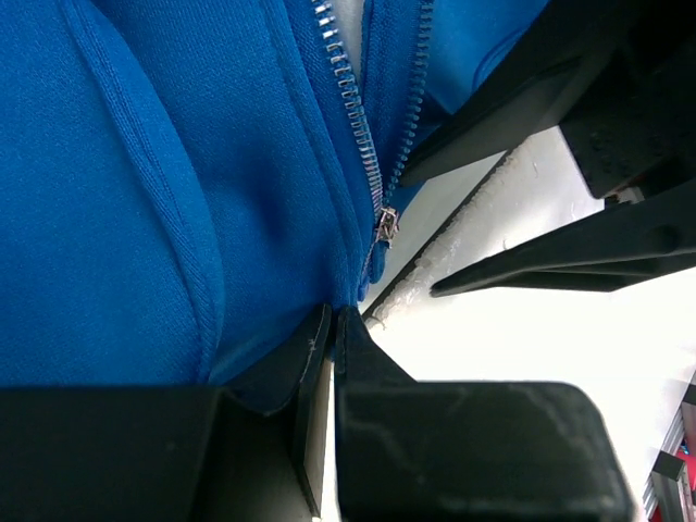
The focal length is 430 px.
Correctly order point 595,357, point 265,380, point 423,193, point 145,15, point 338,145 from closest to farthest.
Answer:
point 265,380
point 145,15
point 338,145
point 423,193
point 595,357

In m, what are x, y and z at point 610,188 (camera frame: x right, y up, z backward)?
(0.104, 0.031, -0.169)

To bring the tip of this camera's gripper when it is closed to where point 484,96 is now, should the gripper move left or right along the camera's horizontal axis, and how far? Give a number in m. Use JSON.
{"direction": "right", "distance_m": 0.053}

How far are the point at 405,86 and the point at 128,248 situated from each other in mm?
103

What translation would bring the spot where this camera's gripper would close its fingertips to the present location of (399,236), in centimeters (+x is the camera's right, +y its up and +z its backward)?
(2.9, 3.1, -5.4)

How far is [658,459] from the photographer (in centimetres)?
54.0

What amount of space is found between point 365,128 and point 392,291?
90mm

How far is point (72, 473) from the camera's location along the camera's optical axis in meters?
0.030

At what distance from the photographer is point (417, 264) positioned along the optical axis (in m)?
0.215

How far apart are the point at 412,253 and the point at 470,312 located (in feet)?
0.195

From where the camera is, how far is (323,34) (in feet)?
0.408

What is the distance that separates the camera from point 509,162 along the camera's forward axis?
0.252 meters

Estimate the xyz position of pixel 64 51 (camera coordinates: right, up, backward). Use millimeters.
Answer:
(-71, 54, -105)

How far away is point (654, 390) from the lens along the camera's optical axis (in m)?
0.500

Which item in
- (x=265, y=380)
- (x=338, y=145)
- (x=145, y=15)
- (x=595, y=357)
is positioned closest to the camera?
(x=265, y=380)

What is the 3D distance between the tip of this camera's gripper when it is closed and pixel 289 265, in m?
0.023

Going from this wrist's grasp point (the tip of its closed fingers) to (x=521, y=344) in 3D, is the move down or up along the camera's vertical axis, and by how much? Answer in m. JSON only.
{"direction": "down", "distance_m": 0.036}

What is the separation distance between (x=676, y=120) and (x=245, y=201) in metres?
0.139

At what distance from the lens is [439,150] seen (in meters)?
0.163

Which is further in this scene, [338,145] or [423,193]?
[423,193]

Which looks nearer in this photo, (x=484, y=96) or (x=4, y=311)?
(x=4, y=311)

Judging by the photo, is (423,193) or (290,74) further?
(423,193)

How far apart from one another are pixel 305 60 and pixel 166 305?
0.083 meters

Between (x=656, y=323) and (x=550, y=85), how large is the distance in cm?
44.4

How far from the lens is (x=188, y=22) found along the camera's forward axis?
112 millimetres

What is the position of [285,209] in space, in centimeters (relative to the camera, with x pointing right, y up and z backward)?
(-2.1, 1.8, -13.6)

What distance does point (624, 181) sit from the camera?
0.529 feet
